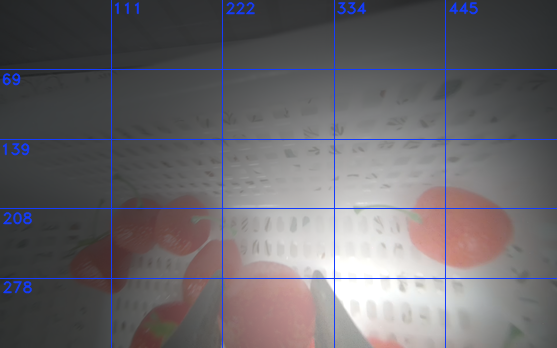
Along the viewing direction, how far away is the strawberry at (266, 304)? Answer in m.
approximately 0.067 m

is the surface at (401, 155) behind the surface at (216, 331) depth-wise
yep

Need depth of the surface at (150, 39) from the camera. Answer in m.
approximately 0.240 m

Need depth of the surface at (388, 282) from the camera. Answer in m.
approximately 0.121 m

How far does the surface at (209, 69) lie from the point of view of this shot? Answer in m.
approximately 0.065 m

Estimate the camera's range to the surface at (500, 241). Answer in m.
approximately 0.089 m

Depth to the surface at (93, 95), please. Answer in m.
approximately 0.078 m

